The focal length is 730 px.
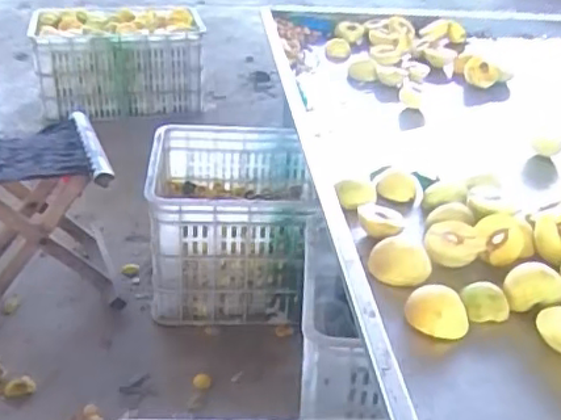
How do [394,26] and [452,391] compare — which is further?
[394,26]

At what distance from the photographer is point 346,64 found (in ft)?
5.536

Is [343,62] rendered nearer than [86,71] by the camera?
Yes

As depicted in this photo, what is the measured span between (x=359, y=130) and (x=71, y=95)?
1.402 meters

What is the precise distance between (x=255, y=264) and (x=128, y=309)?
288 mm

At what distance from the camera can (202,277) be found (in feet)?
4.658

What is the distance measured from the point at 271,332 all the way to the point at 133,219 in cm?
53.4

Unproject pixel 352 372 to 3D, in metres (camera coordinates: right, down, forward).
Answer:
(0.101, 0.227, 1.019)

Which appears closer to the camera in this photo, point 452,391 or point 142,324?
point 452,391

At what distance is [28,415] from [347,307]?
57.7 cm

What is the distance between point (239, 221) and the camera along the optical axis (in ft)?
4.465

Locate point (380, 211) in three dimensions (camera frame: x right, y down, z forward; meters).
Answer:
(0.136, 0.003, 0.991)

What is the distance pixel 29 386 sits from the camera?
50.51 inches

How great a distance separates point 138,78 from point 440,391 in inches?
72.16

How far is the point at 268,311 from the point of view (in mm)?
1457

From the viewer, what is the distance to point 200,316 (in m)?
1.462

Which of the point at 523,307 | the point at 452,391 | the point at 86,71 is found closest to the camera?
the point at 452,391

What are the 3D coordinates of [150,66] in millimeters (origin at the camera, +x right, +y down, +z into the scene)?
(-415, -459, 2333)

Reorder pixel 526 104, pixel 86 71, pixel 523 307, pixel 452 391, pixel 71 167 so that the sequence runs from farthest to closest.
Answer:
pixel 86 71, pixel 526 104, pixel 71 167, pixel 523 307, pixel 452 391

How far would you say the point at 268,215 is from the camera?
1.351m

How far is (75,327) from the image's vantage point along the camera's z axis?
1.459 m

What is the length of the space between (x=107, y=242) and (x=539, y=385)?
121.9 centimetres

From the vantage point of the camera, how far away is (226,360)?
4.440 ft
